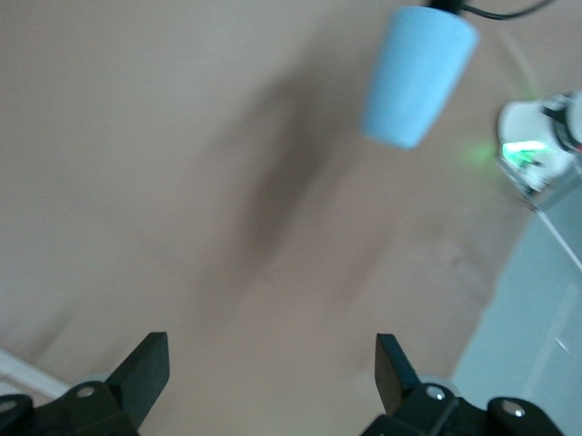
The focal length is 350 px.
Which direction and how far sideways to align the fingertips with the cup located at <418, 77>, in millimeters?
right 140
For the tool to point directly at the cup located at <418, 77>, does it move up or down in the camera picture?
up
With 450 millimetres more along my pointing direction, would I still be short of the cup located at <418, 77>?
no
